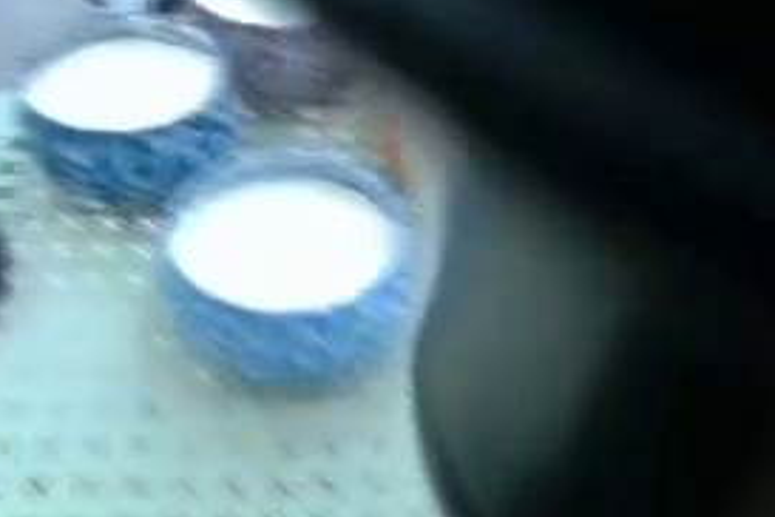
(1) Check whether the width of the small cup at (132, 126) is under 0.1 metres.
Solution: Yep
(2) What's the distance from my viewpoint to the small cup at (132, 126) in meters?
Solution: 0.252 metres
